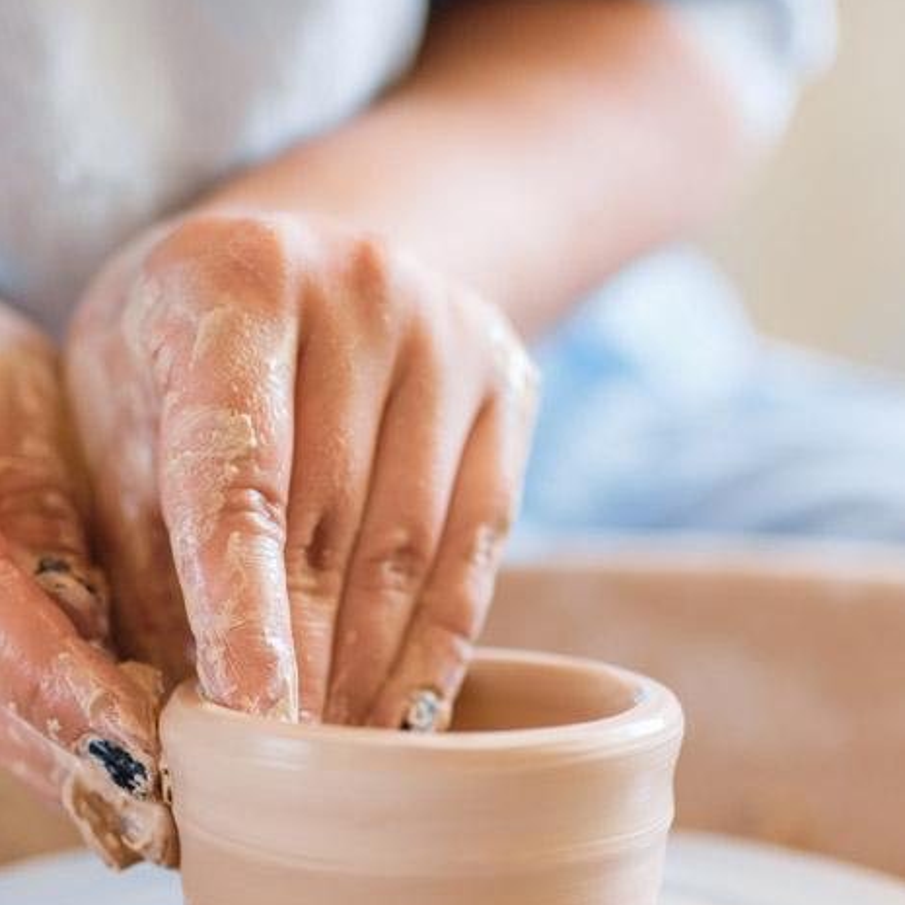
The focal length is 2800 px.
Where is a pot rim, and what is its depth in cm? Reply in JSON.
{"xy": [543, 738], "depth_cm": 57.0}
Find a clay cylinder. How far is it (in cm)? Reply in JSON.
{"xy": [427, 865], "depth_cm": 56.8}
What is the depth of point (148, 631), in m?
0.682
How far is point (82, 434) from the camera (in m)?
0.695
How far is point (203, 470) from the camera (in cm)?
59.8
